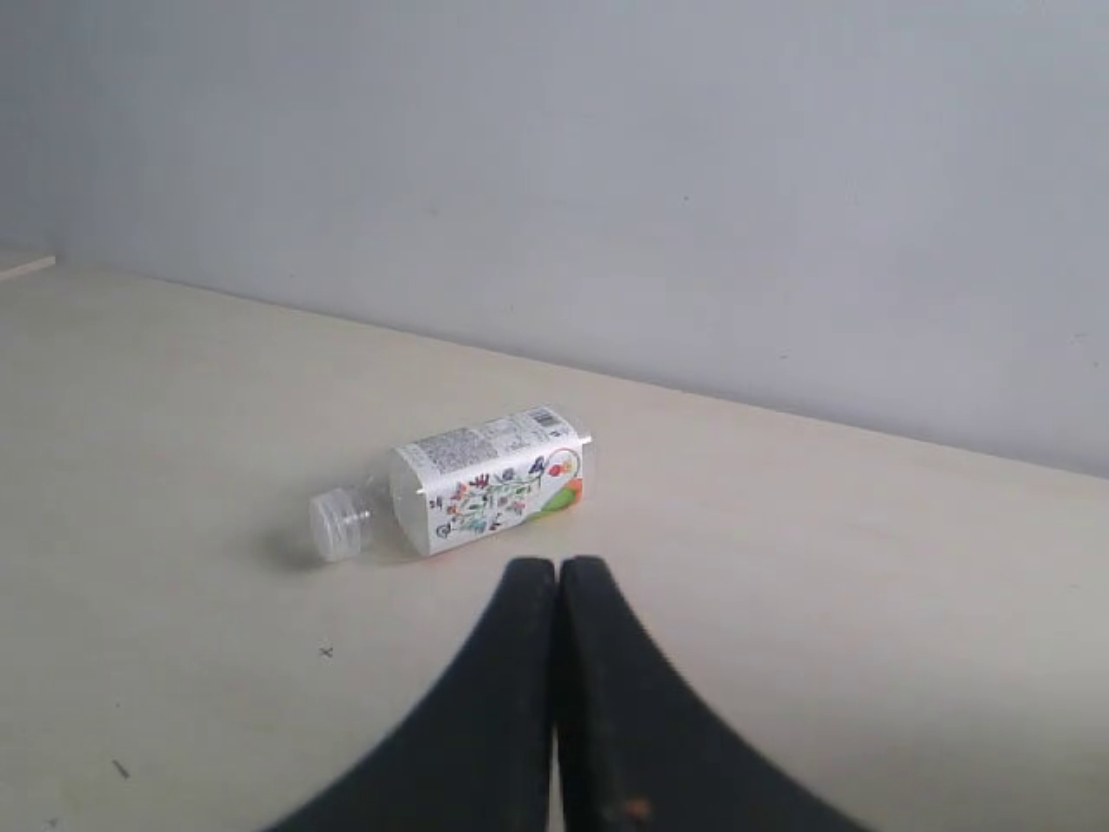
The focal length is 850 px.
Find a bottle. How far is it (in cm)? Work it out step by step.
Position in the image: (468, 484)
Edge pixels: (313, 531), (592, 447)
Apparent size = √((592 − 313)² + (531 − 447)²) = 291 px
Actual size ≈ 18.5 cm
Distance from the camera = focal length × actual size ÷ apparent size = 850 × 18.5 ÷ 291 = 54.0 cm
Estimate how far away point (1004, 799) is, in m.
0.39
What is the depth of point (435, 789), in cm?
6.5
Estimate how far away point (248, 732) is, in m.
0.42
